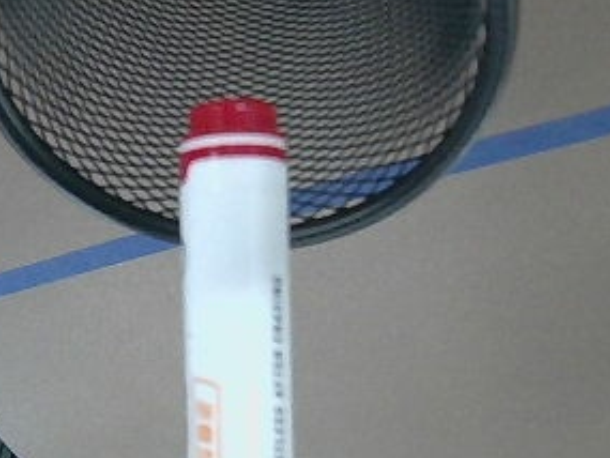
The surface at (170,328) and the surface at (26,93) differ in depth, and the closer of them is the surface at (26,93).
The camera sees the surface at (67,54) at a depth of 21 centimetres.
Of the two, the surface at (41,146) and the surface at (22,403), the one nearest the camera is the surface at (41,146).
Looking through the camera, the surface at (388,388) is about 40 centimetres away.
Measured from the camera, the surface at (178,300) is 37 centimetres away.
